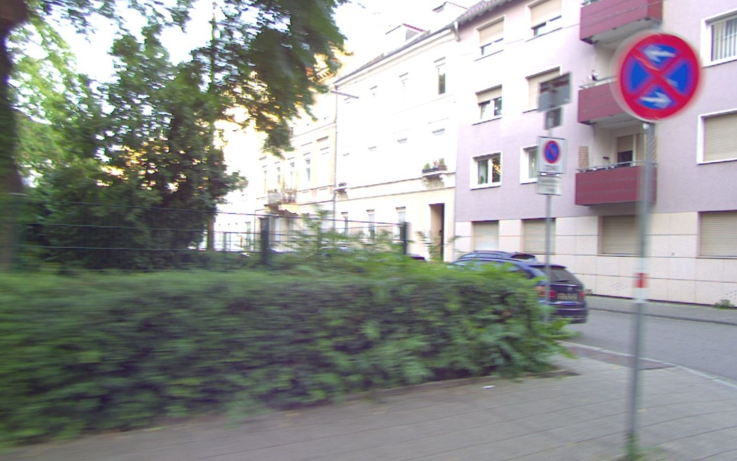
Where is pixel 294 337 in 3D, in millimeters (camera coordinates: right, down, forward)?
(-668, 921, 4796)

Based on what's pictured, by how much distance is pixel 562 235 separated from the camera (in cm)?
2103

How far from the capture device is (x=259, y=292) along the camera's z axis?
15.0 ft

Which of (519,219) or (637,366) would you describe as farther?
(519,219)

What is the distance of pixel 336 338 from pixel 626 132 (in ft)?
9.43

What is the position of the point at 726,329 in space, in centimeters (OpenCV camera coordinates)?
(720, 194, 1157)

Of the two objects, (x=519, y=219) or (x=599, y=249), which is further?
(x=519, y=219)

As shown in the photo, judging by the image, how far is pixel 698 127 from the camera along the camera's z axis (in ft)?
57.7

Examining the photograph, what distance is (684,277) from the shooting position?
17532mm

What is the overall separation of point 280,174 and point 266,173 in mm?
2540

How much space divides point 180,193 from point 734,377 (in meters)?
13.3

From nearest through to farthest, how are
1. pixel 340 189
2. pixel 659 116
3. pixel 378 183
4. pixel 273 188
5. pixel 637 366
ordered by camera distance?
1. pixel 659 116
2. pixel 637 366
3. pixel 378 183
4. pixel 340 189
5. pixel 273 188

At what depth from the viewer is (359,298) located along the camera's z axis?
5137mm

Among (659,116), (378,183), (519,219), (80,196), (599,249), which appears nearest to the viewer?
(659,116)

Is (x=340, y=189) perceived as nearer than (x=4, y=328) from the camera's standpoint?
No

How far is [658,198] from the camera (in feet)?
59.9

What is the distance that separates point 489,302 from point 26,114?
1646 inches

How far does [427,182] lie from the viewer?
2744cm

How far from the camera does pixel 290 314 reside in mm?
4756

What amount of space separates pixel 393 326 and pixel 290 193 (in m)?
34.6

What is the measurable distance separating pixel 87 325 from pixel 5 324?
0.51m

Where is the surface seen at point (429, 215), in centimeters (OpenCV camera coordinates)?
(300, -70, 2769)

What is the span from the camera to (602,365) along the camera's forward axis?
727cm
